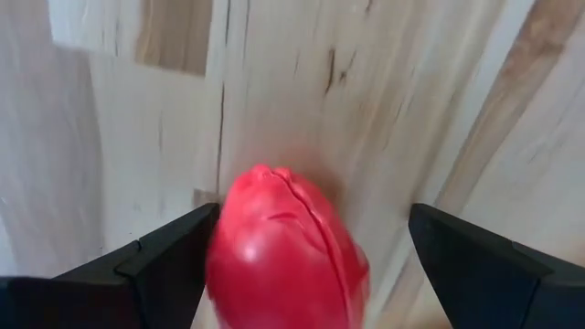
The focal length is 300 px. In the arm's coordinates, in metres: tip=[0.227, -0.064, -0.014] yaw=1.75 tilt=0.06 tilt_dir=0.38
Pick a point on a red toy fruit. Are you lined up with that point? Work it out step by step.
Red toy fruit: at (285, 249)
Going straight down, the gripper lands at: (322, 219)
Gap right in the picture ≈ -0.012 m
Gap up in the picture ≈ 0.011 m, ignoring height (the point only appears below the landing spot because of the viewpoint)
Picture right, in the arm's axes = (cos(yaw), sin(yaw)) = (cos(1.75), sin(1.75)) = (-0.178, 0.984)
Picture up, in the arm's axes = (-sin(yaw), cos(yaw)) = (-0.984, -0.178)
Move = gap right × picture right + gap up × picture up = -0.012 × (-0.178, 0.984) + 0.011 × (-0.984, -0.178) = (-0.009, -0.014) m
New position = tip + move = (0.227, -0.064) + (-0.009, -0.014) = (0.218, -0.078) m
Distance to move = √((-0.009)² + (-0.014)²) = 0.017 m
Lined up (within 0.02 m)? 0.017 < 0.02, so yes
